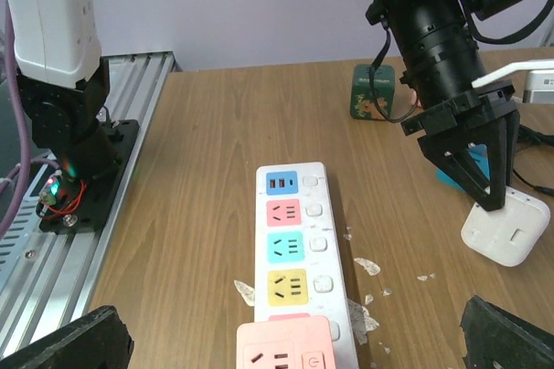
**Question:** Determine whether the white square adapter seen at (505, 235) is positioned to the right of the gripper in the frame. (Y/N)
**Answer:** Y

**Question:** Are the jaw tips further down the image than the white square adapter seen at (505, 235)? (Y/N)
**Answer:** Y

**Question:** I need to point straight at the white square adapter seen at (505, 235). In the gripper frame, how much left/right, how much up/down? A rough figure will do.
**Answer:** right 19 centimeters, then down 9 centimeters

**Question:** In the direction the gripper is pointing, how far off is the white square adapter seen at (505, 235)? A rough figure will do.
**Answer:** ~20 centimeters

